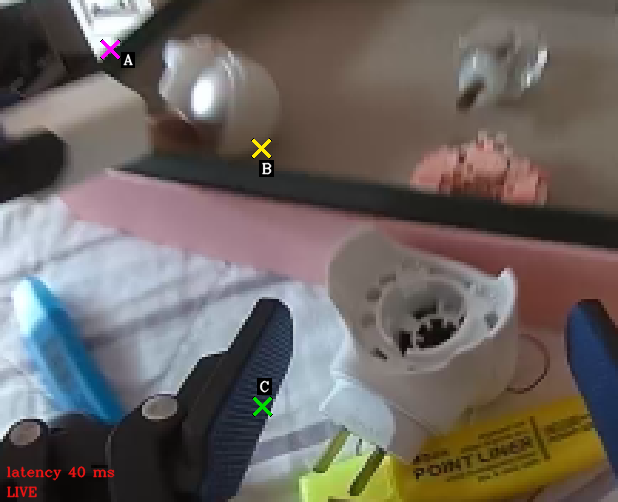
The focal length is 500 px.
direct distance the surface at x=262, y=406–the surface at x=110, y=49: 24.6 cm
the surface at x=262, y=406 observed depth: 9.9 cm
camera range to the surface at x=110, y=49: 26.4 cm
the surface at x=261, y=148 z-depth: 25.1 cm
